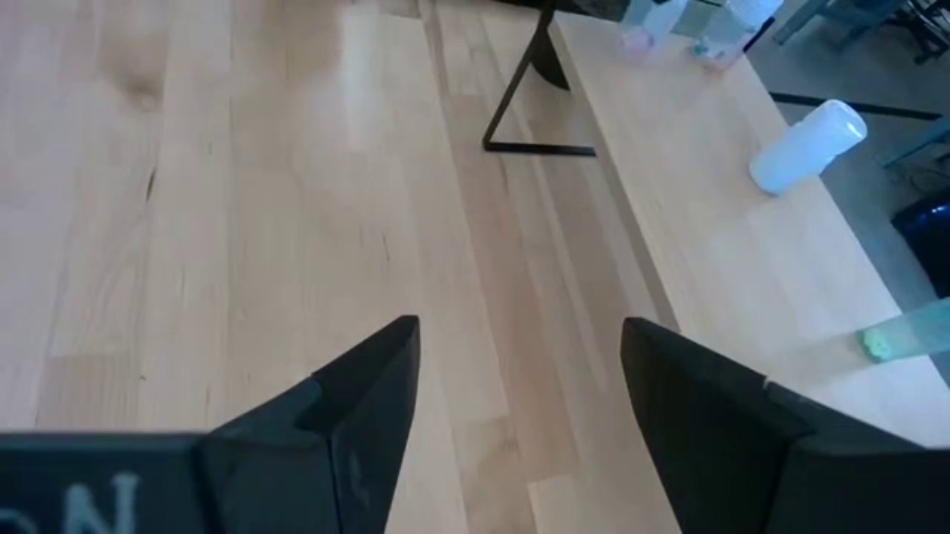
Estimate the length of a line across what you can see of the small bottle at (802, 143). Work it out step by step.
Real span ≈ 3.4 cm
Endpoints: (791, 128), (823, 169)
Span in the image = √((823 - 791)² + (169 - 128)²) = 52 px
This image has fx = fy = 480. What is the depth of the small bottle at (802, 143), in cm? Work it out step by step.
Distance from the camera = focal length × real span / span in the image = 480 × 3.4 / 52 = 31.4 cm
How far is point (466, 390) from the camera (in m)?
0.351
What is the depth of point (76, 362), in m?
0.277
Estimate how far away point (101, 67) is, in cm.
37.1
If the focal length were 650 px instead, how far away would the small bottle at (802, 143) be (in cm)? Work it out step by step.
Distance from the camera = focal length × real span / span in the image = 650 × 3.4 / 52 = 42.5 cm
